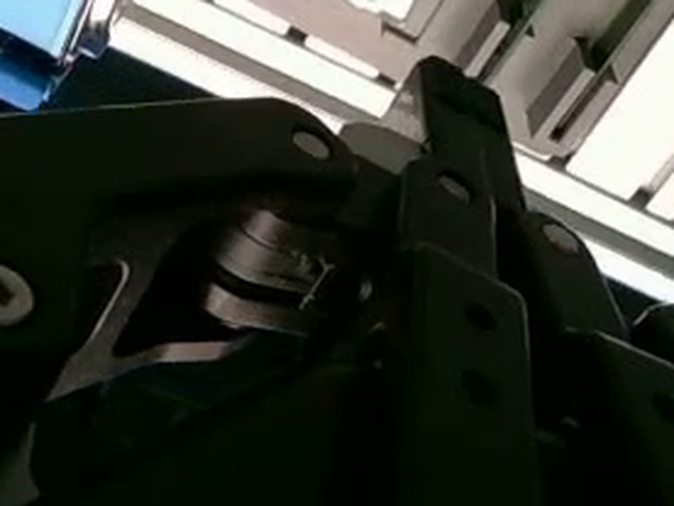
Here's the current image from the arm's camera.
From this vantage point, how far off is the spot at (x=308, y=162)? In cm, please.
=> That's 11.5 centimeters.
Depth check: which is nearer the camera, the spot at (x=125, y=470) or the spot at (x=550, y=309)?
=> That would be the spot at (x=125, y=470).
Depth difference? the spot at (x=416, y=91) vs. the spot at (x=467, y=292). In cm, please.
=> 5.5 centimeters.
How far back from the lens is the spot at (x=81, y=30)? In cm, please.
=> The depth is 21.4 centimeters.
